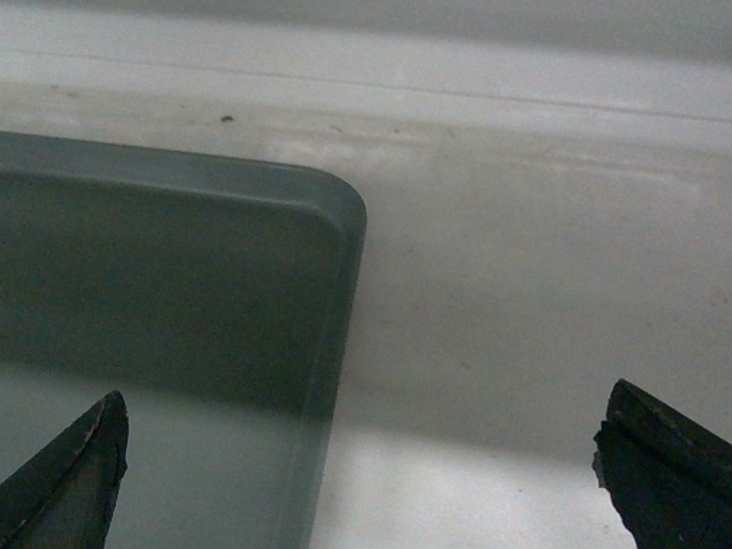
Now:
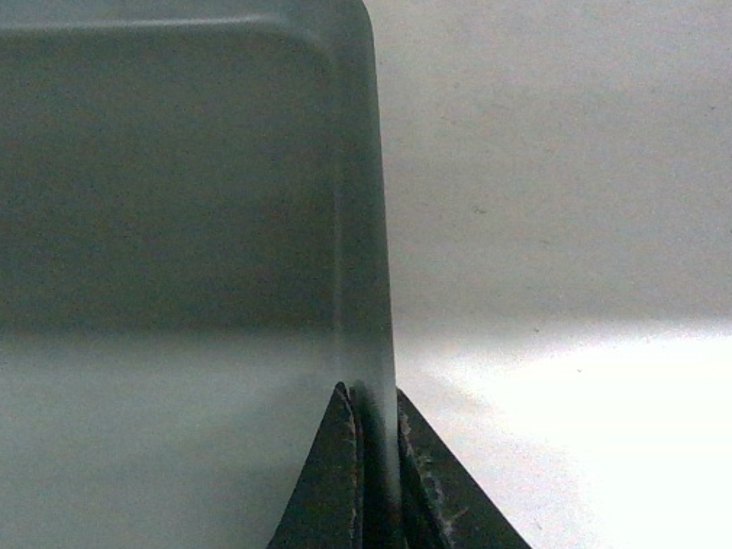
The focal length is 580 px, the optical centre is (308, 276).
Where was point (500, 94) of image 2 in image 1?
[487, 290]
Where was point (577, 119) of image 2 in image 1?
[541, 319]
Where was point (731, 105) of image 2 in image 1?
[661, 329]
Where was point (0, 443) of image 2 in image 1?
hidden
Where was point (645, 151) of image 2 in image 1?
[589, 351]
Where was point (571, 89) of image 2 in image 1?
[542, 295]
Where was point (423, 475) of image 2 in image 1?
on the gripper
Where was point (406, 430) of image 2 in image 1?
on the gripper
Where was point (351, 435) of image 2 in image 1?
on the gripper
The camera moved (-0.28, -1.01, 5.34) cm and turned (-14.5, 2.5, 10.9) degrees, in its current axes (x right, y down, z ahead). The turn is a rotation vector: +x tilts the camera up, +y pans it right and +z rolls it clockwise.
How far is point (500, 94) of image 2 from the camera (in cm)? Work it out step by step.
Same point in image 1: (487, 290)
Lens distortion: small
Corrected for the turn = (487, 290) rotated by (14.5, -2.5, -10.9) degrees = (450, 109)
Disparity in x = 450 − 500 = -50 px
Pixels from centre = 450 − 308 = 142 px
Depth = (focal length × move right − pixels from centre × move ahead) ÷ disparity = (580 × (-0.28) − 142 × 5.34) ÷ (-50) = (-162.4 − 758.28) ÷ (-50) = -920.68 ÷ (-50) = 18.4 cm
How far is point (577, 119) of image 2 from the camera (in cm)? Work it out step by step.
Same point in image 1: (541, 319)
Lens distortion: small
Corrected for the turn = (541, 319) rotated by (14.5, -2.5, -10.9) degrees = (507, 129)
Disparity in x = 507 − 577 = -70 px
Pixels from centre = 507 − 308 = 199 px
Depth = (focal length × move right − pixels from centre × move ahead) ÷ disparity = (580 × (-0.28) − 199 × 5.34) ÷ (-70) = (-162.4 − 1062.66) ÷ (-70) = -1225.06 ÷ (-70) = 17.5 cm
